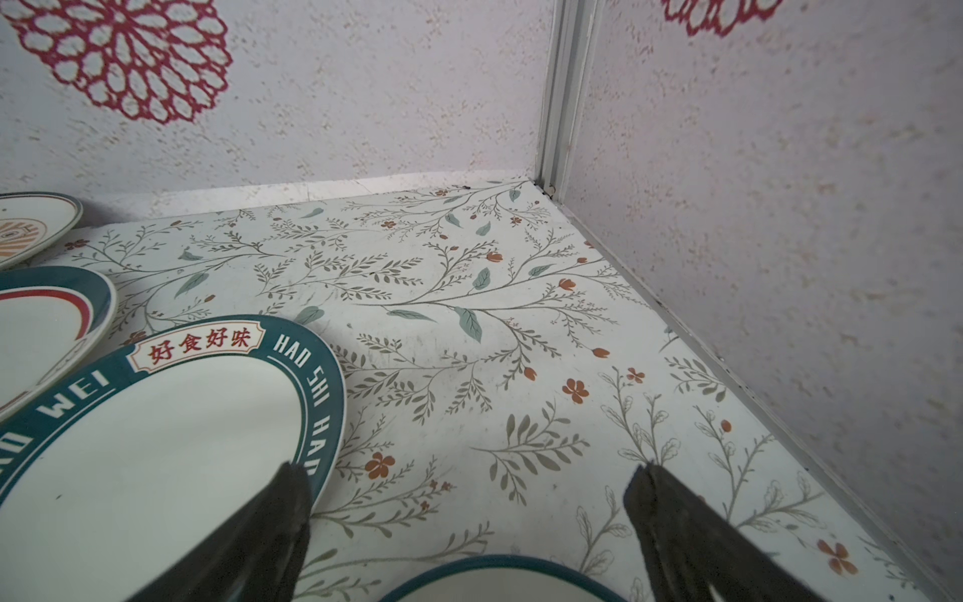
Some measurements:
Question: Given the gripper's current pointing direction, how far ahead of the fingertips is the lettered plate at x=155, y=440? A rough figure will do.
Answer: 3 inches.

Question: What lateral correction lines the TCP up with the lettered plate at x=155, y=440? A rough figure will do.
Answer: I'd say 7 inches to the left.

